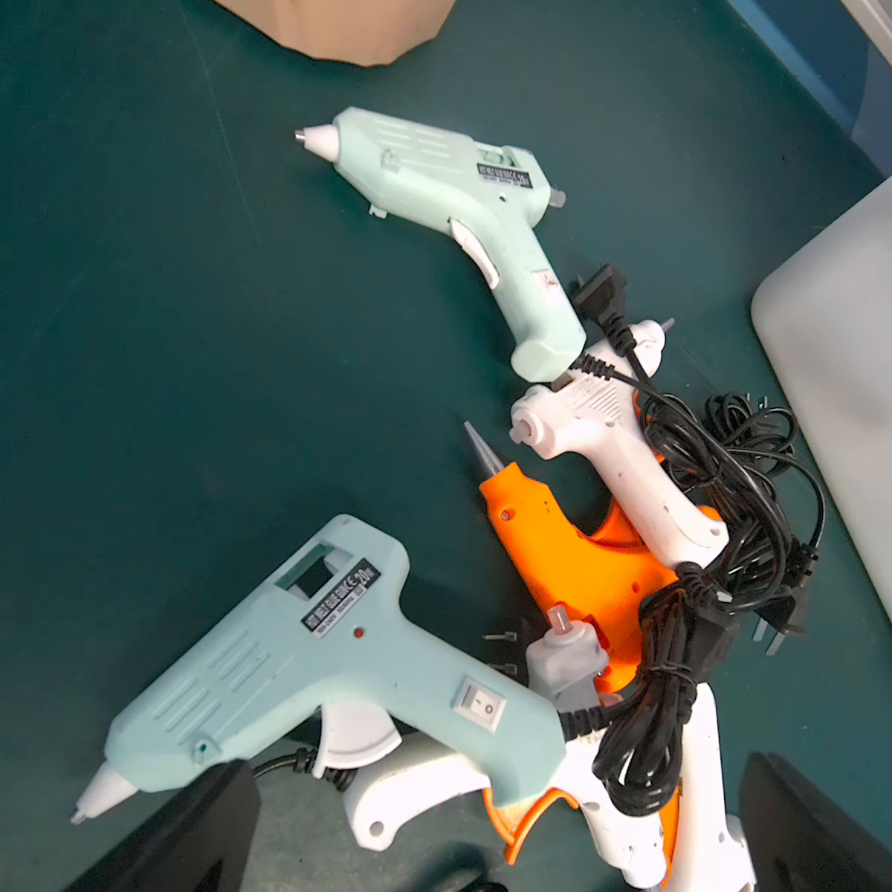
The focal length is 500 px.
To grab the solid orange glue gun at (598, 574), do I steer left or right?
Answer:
right
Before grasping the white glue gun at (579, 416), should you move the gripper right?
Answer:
yes
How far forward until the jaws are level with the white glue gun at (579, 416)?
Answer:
14.3cm
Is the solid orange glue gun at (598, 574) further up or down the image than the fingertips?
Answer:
up
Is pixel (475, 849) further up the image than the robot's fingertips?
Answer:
no
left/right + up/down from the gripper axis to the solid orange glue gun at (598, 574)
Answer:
right: 4.1cm; down: 4.1cm
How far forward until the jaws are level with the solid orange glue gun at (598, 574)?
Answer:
11.1cm
